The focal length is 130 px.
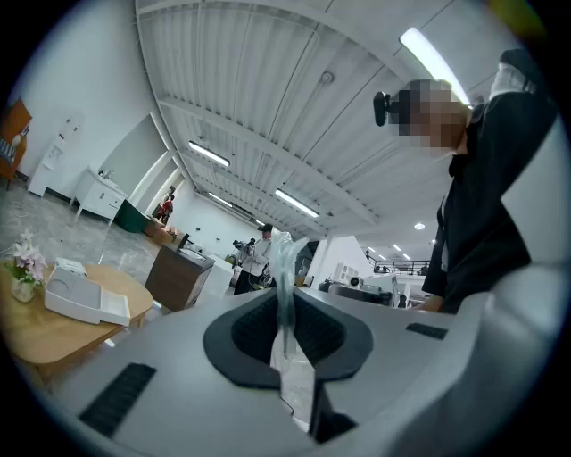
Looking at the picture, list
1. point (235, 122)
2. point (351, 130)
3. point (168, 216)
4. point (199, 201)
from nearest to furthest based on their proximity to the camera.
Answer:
point (351, 130)
point (235, 122)
point (168, 216)
point (199, 201)

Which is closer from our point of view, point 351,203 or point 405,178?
point 405,178

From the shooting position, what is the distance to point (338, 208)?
3217 mm

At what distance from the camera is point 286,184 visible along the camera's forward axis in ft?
10.717

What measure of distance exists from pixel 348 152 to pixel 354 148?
0.119 meters

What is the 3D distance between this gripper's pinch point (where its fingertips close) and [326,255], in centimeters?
435.4

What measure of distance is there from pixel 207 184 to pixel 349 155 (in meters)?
4.847

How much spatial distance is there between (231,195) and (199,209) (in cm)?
144.3

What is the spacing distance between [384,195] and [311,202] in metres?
1.777

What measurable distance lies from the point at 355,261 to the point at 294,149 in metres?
4.679

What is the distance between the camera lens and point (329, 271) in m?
4.296

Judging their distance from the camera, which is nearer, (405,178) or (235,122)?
(405,178)

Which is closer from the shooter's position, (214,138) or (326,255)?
(214,138)

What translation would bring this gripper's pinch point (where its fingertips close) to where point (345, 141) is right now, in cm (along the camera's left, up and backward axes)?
(-87.9, 125.8, -155.9)

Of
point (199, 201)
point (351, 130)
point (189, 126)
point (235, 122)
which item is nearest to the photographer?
point (351, 130)

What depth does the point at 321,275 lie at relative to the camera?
13.425 ft

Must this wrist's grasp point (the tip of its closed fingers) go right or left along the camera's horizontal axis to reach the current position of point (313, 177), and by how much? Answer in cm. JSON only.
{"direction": "right", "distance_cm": 53.6}

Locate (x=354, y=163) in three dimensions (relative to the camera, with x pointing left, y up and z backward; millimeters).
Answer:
(-1138, 992, -1933)

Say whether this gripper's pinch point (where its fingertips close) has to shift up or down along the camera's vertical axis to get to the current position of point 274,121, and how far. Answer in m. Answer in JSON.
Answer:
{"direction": "up", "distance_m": 1.675}

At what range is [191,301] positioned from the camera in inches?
49.12

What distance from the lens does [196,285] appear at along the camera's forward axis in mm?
1201

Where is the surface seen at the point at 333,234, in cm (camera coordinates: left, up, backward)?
(-157.7, -29.1, -418.7)

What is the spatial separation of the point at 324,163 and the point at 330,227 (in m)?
2.538

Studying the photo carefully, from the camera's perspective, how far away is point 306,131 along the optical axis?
1.793 m

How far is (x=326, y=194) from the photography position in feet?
9.678

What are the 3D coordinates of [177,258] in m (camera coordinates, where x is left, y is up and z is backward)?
(1.036, -0.323, -1.099)

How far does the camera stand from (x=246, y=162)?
310.6cm
